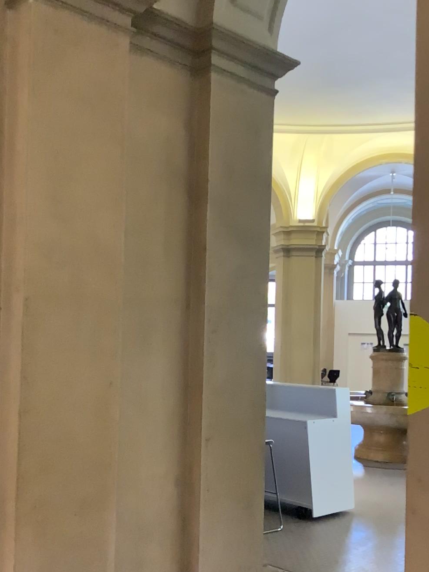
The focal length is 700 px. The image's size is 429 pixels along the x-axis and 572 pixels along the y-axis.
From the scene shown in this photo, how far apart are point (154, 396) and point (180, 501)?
1.92 ft

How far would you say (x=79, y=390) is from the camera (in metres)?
3.04

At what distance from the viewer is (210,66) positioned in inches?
150

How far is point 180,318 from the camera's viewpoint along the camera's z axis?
368 cm

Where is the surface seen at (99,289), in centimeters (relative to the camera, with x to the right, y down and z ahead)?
(-53, 1, 317)

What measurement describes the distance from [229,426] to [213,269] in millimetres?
856

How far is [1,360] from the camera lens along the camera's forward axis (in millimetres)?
2942

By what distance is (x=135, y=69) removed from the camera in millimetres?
3483

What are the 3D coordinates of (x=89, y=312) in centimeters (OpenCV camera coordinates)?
(-56, 12, 311)

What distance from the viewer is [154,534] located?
3.46m

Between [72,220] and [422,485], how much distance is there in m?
2.05

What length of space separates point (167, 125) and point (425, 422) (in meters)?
2.57

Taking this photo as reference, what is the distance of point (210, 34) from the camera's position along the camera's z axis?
3785mm

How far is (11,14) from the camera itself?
9.69 feet

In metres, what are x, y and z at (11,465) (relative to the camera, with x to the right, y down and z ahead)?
(-0.86, 0.76, 2.88)

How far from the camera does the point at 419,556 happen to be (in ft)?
4.68
